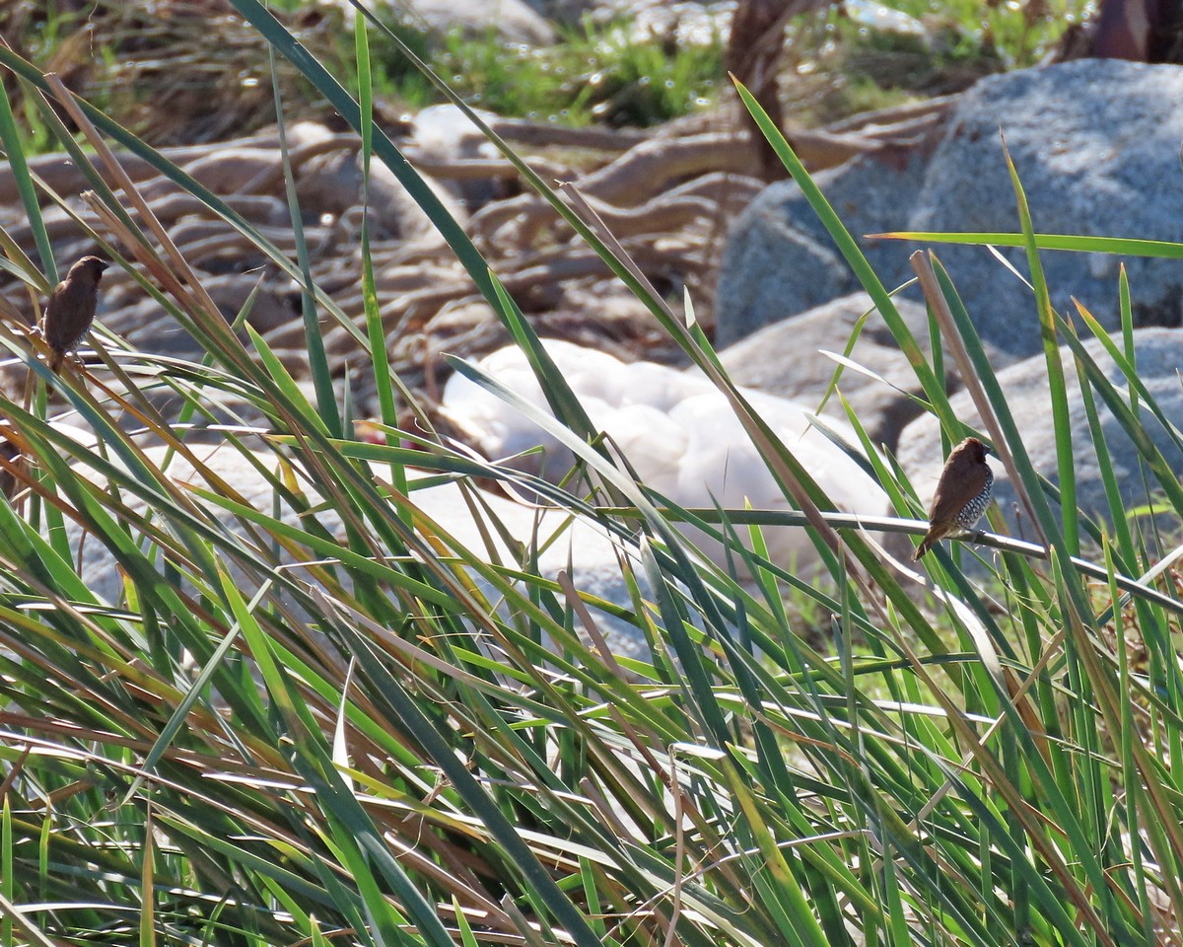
Prompt: depth from camera for the brown bird near (x=958, y=493)
Roughly is fine.
Response: Approximately 1.4 m

Prompt: Tell me the distance from the viewpoint to the point at (x=1078, y=753). Roughly is fine.
Response: Approximately 1.4 m

Prompt: depth from camera for the point at (x=169, y=780)
Roughly is fine.
Response: Approximately 1.4 m

Prompt: Report the point-to-point distance between the brown bird near (x=958, y=493) and the point at (x=1078, y=753). Roughly is fine.
Response: Approximately 0.2 m

